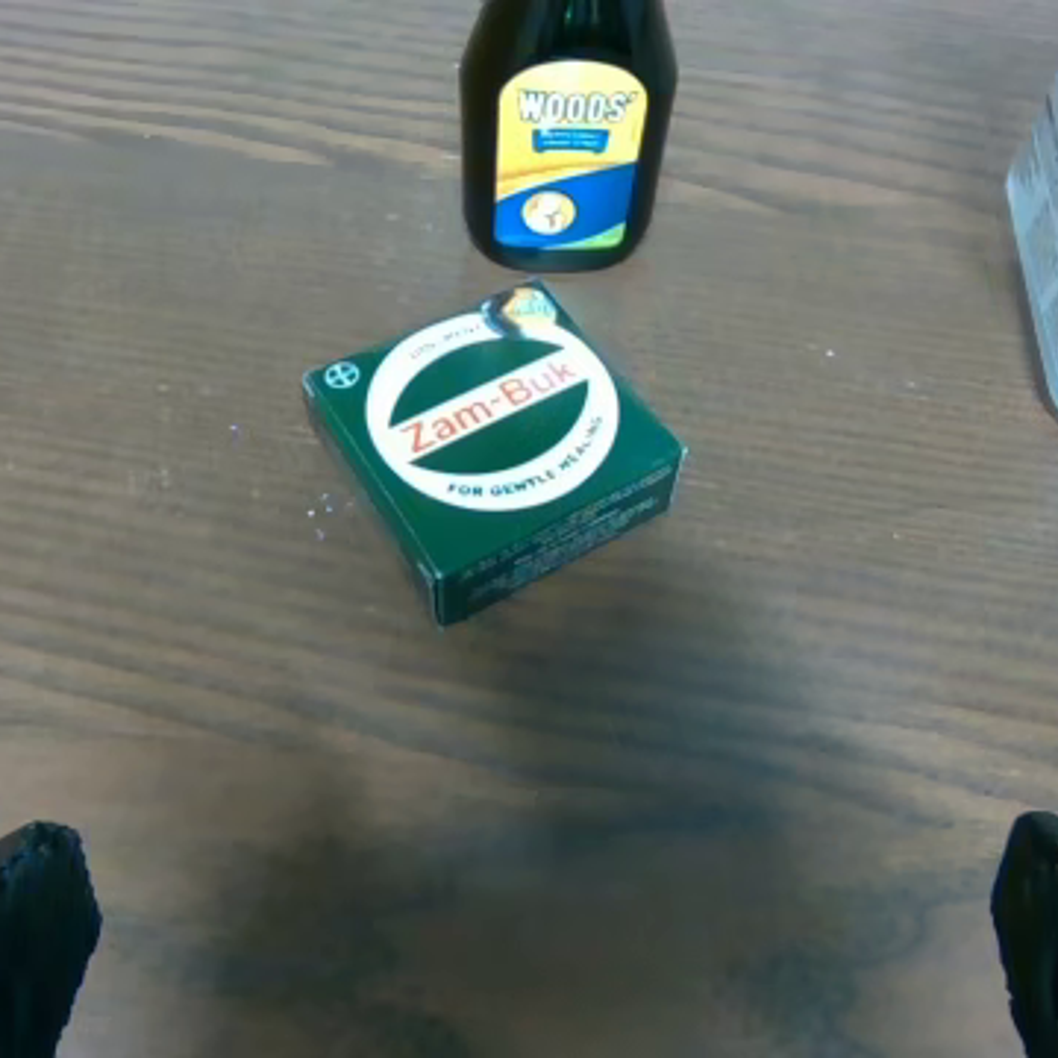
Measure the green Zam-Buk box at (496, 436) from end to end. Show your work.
Actual size ≈ 6.2 cm
Edges: (375, 502), (613, 373)
Apparent size = √((613 - 375)² + (502 - 373)²) = 271 px
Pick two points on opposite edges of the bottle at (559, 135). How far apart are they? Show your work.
Actual size ≈ 5.0 cm
Edges: (465, 135), (665, 135)
Apparent size = 665 - 465 = 200 px
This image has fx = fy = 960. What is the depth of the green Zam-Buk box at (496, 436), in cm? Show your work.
Depth = focal length × actual size / apparent size = 960 × 6.2 / 271 = 22.0 cm
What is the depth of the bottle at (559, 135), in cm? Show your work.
Depth = focal length × actual size / apparent size = 960 × 5.0 / 200 = 24.0 cm
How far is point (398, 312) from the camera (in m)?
0.262
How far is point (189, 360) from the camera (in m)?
0.252
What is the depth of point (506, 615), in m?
0.216
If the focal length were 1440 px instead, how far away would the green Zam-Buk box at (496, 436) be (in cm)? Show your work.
Depth = focal length × actual size / apparent size = 1440 × 6.2 / 271 = 32.9 cm
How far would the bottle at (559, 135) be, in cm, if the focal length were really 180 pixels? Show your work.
Depth = focal length × actual size / apparent size = 180 × 5.0 / 200 = 4.5 cm
